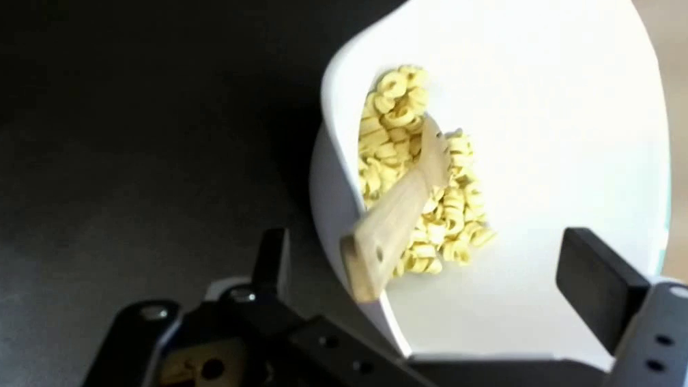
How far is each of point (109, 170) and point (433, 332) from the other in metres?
0.251

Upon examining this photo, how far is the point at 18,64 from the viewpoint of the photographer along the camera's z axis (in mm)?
284

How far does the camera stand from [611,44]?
37.1 centimetres

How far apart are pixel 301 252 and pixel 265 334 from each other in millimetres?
298

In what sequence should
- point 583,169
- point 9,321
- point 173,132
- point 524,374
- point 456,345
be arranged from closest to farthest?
point 524,374, point 9,321, point 173,132, point 456,345, point 583,169

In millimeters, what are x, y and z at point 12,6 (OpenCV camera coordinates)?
(-188, -106, 282)

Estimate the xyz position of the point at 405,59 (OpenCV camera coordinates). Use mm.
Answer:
(46, -103, 385)

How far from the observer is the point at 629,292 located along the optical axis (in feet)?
0.408

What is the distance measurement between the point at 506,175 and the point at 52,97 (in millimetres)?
357

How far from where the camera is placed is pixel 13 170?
28.2cm

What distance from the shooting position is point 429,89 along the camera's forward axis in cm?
42.5

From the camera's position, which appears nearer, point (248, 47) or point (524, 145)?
point (248, 47)

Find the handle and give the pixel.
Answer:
(381, 239)

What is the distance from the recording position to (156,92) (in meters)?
0.330

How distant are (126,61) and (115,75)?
1.2cm

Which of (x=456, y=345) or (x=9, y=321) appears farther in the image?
(x=456, y=345)

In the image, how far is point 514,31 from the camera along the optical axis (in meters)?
0.378

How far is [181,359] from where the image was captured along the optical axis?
0.104 meters
